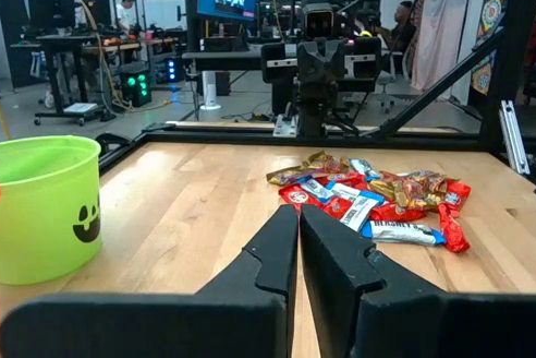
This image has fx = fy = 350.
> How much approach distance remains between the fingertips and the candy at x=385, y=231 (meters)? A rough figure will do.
0.27 meters
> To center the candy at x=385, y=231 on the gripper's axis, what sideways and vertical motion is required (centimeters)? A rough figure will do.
13 centimeters right, 16 centimeters down
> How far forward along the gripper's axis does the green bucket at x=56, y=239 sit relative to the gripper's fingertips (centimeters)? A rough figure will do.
20 centimeters
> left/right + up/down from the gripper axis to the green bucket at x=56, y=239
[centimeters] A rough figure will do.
22 centimeters left, 13 centimeters down
